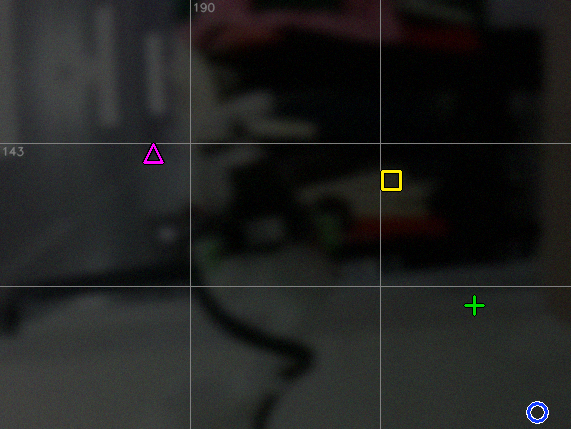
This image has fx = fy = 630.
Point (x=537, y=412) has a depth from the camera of 1.96 metres.
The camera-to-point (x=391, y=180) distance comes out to 1.91 metres.
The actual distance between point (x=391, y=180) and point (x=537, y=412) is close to 0.95 metres.
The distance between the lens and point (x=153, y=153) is 6.52 metres.
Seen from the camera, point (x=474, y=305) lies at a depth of 1.93 metres.
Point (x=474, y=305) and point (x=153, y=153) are 5.09 metres apart.
